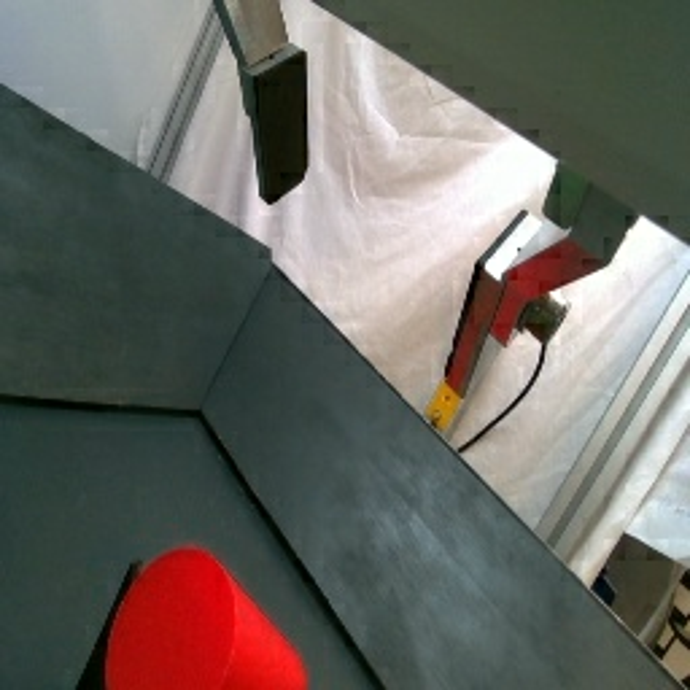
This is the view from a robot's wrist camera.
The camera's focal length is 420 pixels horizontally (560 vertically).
camera range to pixel (367, 462):
489 millimetres
lens-to-pixel (20, 632) distance:
240 millimetres
nearer the camera, pixel (66, 618) or pixel (230, 613):
Pixel (230, 613)
viewer distance to pixel (413, 621):
401 millimetres
depth to pixel (303, 101):
144 millimetres
line length pixel (367, 462) to pixel (653, 378):
332 millimetres
sensor-to-pixel (653, 378) distance:
474 millimetres
